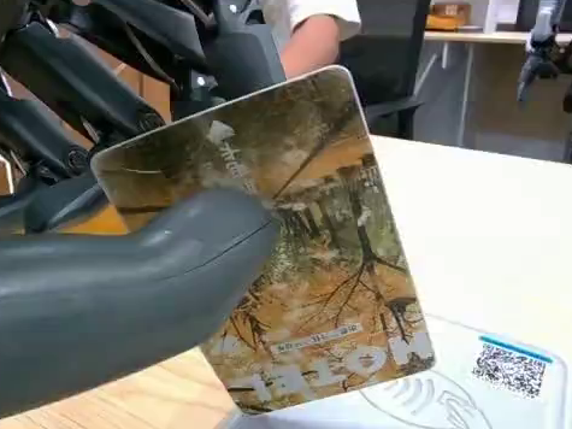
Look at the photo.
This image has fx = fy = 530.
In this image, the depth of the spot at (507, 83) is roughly 2.51 metres.
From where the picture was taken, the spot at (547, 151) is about 2.53 metres away.
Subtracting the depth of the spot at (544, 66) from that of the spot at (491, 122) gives 0.70 metres.
